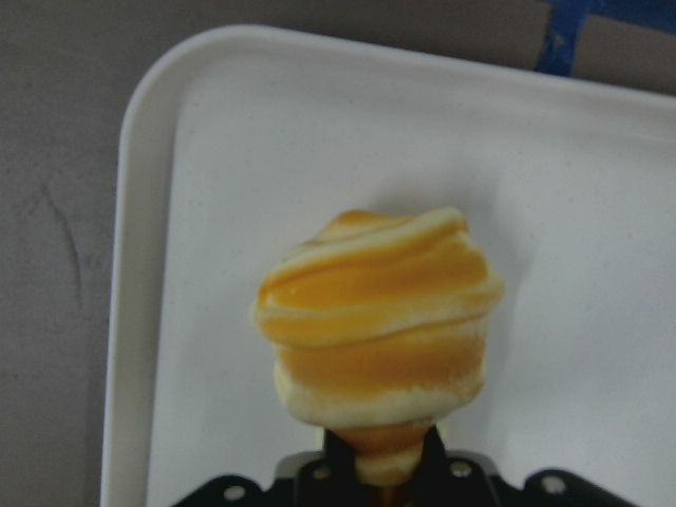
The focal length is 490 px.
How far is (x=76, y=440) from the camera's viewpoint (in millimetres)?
164

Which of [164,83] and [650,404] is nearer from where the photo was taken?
[164,83]

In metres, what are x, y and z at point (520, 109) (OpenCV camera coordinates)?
(0.050, -0.040, 0.136)

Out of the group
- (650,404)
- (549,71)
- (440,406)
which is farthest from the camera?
(650,404)

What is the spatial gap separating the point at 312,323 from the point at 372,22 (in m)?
0.08

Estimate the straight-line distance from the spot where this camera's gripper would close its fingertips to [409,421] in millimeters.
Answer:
48

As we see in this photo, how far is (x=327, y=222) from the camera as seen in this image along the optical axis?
14.5 cm

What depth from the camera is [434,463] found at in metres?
0.12

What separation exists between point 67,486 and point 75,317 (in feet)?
0.21

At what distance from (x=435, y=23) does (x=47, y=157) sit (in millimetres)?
117

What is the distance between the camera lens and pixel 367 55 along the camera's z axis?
12.8cm

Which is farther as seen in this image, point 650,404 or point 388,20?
point 650,404

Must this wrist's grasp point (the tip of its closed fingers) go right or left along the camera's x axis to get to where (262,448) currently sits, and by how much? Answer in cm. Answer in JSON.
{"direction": "left", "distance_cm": 3.7}

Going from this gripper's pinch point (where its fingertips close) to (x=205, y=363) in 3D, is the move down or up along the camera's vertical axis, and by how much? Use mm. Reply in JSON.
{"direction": "up", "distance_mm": 23}

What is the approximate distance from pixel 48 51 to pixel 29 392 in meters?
0.11

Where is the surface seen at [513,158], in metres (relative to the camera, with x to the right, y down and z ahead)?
(0.049, -0.027, 0.140)

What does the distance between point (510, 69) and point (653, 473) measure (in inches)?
5.53

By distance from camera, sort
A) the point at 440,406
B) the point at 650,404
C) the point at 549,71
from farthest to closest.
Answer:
the point at 650,404 > the point at 549,71 > the point at 440,406

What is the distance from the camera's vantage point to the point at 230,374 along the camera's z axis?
156 mm

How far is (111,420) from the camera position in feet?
0.49

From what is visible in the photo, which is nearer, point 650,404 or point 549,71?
point 549,71

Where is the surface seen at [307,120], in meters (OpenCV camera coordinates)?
(-0.009, -0.037, 0.138)

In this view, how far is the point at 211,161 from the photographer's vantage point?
0.14 metres

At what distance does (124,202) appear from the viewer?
13.3cm

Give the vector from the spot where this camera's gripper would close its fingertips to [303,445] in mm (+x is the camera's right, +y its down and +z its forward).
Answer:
(-24, 5, 1)

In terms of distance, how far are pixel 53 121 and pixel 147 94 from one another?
0.04 metres

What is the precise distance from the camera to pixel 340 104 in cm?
13.6
